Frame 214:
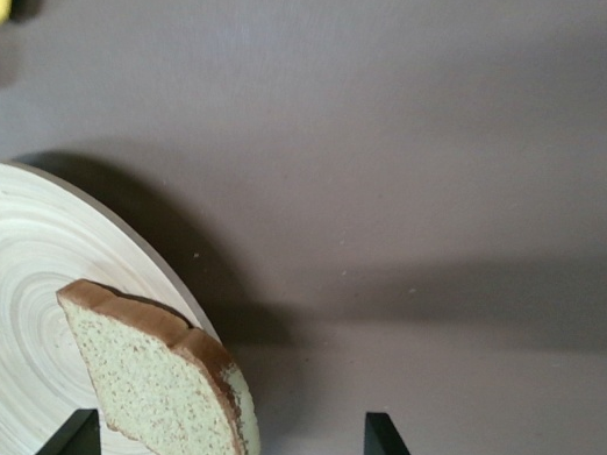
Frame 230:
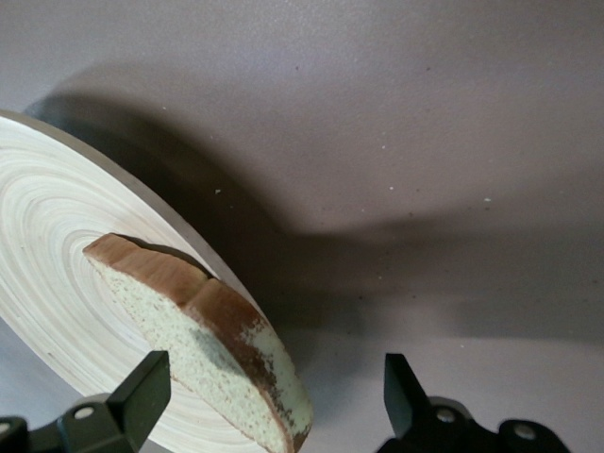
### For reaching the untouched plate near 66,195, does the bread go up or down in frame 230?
up

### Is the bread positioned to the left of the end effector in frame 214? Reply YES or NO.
YES.

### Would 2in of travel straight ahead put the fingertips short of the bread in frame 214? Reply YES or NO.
YES.

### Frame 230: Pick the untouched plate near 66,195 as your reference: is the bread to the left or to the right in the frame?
right

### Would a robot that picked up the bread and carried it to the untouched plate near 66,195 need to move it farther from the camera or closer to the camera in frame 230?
farther

